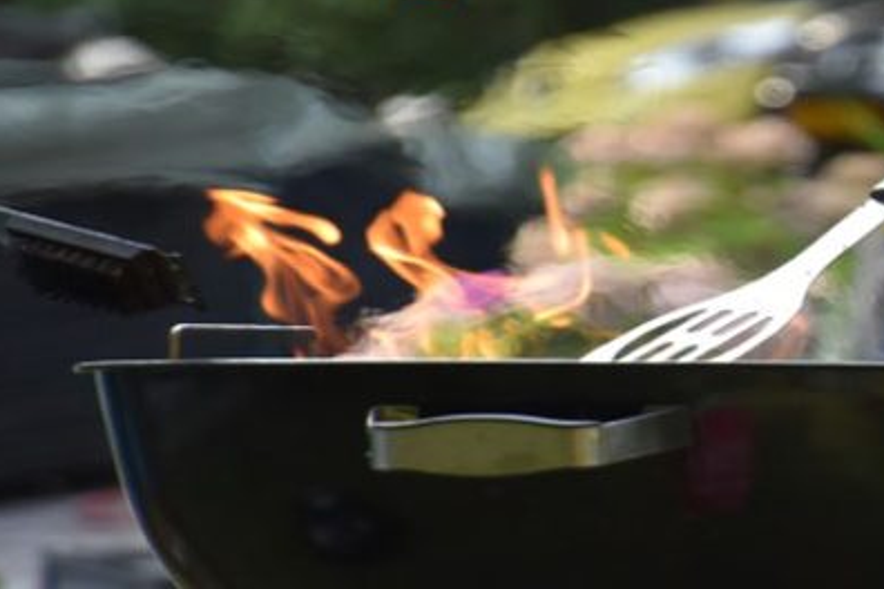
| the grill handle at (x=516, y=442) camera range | 1896 millimetres. |
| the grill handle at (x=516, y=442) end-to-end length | 149 millimetres. |
